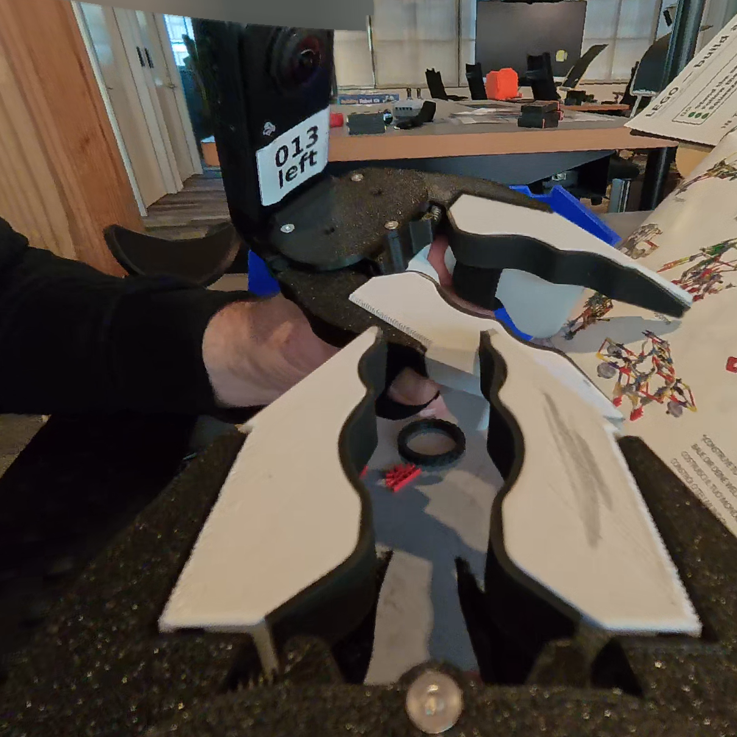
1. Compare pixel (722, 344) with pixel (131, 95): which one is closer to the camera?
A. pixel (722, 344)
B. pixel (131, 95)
A. pixel (722, 344)
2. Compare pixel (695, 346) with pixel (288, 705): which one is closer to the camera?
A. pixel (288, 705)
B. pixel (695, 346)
A. pixel (288, 705)
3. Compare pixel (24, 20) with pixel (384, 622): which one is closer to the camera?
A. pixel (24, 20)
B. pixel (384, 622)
B. pixel (384, 622)
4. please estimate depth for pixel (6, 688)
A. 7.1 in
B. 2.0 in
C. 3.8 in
A. 7.1 in
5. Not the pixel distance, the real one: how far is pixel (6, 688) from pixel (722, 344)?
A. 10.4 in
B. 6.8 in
A. 10.4 in
